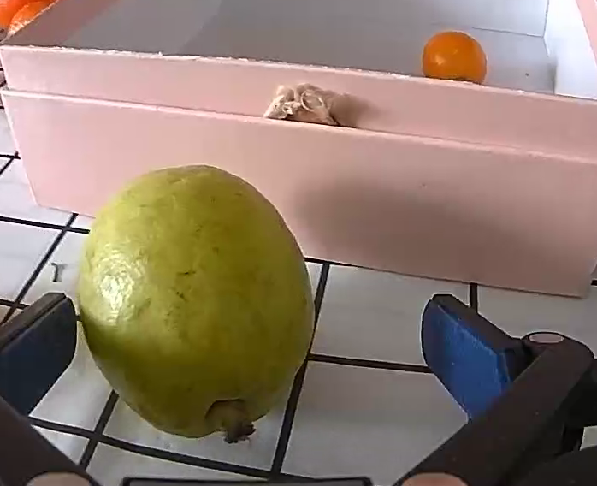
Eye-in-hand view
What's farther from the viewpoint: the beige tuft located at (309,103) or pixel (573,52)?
pixel (573,52)
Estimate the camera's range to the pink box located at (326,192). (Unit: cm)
18.6cm
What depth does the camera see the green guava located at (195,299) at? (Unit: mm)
119mm
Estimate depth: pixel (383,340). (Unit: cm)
18.3cm
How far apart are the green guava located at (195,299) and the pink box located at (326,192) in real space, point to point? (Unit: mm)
77mm
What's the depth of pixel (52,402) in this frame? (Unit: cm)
16.7cm
